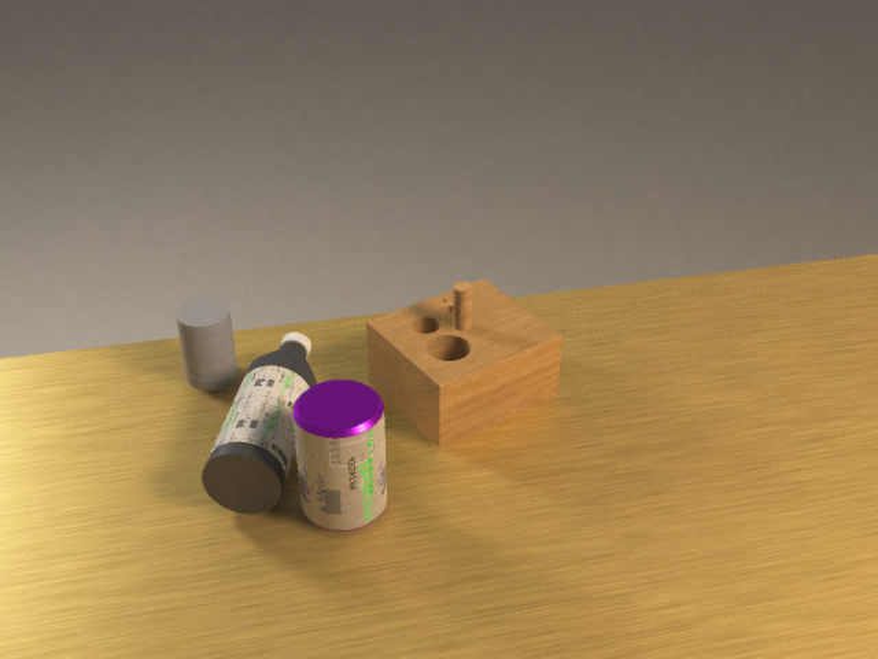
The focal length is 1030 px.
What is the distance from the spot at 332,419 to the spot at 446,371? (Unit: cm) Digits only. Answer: 15.2
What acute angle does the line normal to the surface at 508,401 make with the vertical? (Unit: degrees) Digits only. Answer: 90
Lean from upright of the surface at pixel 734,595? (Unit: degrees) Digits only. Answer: 90
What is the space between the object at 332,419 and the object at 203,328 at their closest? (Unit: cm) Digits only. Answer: 17.3
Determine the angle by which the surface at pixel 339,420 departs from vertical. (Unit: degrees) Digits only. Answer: 90
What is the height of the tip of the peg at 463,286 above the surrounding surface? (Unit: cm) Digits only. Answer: 4.5
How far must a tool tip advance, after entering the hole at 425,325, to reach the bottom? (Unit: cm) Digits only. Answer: 1.6
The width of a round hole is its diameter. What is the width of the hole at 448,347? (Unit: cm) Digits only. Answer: 4.2
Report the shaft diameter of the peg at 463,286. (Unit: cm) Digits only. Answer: 1.8
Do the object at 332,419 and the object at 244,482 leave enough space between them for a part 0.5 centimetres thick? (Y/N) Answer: Y.
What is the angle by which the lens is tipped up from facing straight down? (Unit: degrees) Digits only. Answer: 56
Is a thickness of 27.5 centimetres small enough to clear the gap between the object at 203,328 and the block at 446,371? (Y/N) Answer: N.
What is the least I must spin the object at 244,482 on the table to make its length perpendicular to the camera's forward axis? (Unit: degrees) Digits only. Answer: 83
